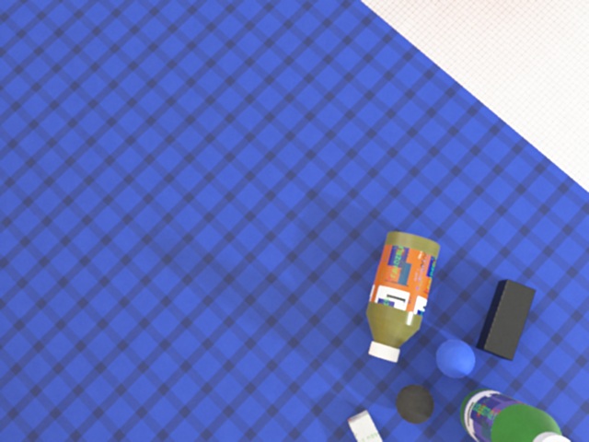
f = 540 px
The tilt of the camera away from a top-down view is 10 degrees.
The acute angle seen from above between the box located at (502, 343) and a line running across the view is 68 degrees.
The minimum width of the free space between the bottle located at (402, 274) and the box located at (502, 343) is 7.0 centimetres.
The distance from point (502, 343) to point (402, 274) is 13.0 centimetres.
